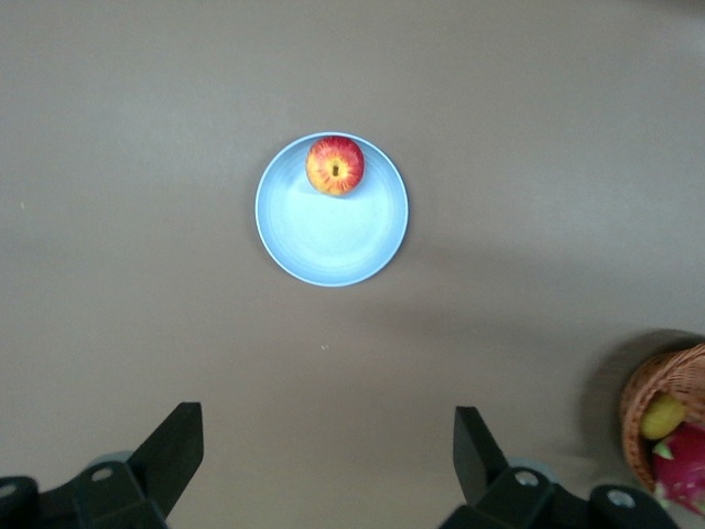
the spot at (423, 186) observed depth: 22.7 inches.
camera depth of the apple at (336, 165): 20.2 inches.
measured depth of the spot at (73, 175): 22.4 inches.
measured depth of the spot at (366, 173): 22.3 inches.
